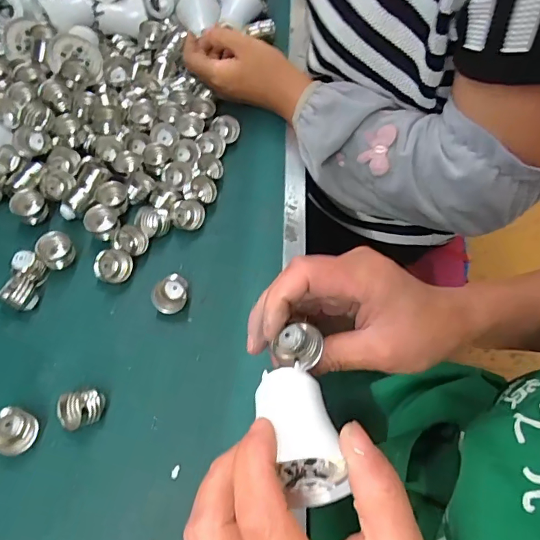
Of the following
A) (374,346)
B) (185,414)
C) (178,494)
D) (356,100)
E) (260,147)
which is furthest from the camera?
(260,147)

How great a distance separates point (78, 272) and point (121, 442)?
0.487ft

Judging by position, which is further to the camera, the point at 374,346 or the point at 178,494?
the point at 178,494

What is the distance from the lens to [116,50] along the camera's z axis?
519 millimetres

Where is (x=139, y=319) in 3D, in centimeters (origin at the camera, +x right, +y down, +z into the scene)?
(-10.5, 4.0, 36.0)

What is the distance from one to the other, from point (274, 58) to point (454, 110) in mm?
190

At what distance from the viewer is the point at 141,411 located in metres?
0.324

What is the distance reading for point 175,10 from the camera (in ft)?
1.751

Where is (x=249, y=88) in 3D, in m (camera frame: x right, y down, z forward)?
(-0.021, -0.185, 0.458)

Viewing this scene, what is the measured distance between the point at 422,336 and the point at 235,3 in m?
0.480

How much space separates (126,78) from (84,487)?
15.19 inches

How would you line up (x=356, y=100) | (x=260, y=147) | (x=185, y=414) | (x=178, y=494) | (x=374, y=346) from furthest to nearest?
(x=260, y=147) → (x=356, y=100) → (x=185, y=414) → (x=178, y=494) → (x=374, y=346)

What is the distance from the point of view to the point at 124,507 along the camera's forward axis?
292mm

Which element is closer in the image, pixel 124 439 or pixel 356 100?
pixel 124 439

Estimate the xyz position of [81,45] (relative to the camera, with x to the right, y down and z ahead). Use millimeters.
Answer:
(-187, -222, 445)

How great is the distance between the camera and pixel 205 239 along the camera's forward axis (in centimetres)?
41.0

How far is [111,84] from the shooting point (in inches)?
18.22

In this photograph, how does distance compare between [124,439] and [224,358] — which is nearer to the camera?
[124,439]

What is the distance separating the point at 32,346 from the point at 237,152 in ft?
0.847

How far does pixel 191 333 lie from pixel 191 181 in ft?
0.471

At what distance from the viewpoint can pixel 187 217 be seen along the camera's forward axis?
41.0 cm

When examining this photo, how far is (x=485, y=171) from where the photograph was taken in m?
0.349

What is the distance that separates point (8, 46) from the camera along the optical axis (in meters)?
0.461
